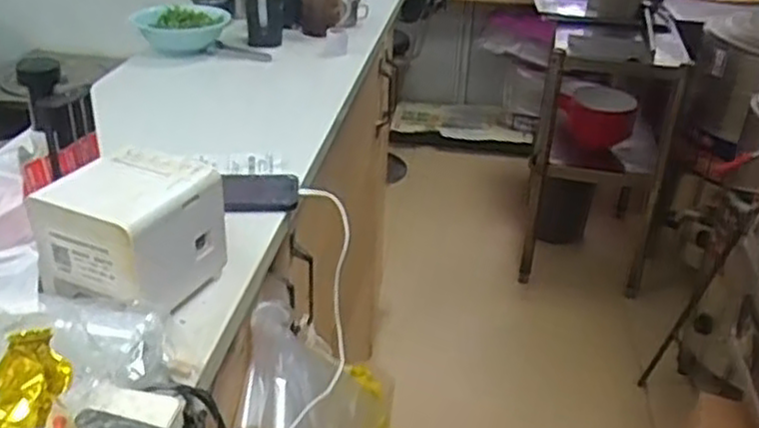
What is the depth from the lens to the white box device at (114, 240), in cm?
67.2
